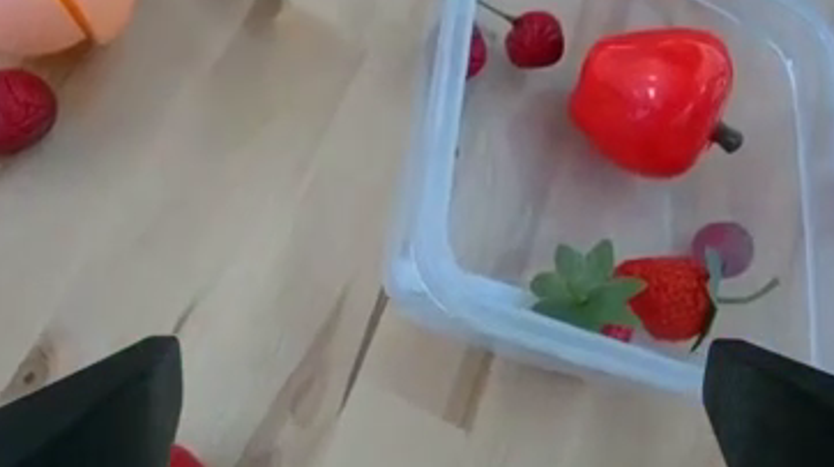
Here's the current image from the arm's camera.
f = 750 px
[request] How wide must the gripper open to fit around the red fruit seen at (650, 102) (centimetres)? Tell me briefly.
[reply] About 5.3cm across.
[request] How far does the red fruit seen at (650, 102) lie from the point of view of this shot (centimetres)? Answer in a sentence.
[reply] It's roughly 27.1cm from the lens.
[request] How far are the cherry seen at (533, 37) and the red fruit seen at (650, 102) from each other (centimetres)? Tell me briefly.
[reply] Approximately 5.1cm.
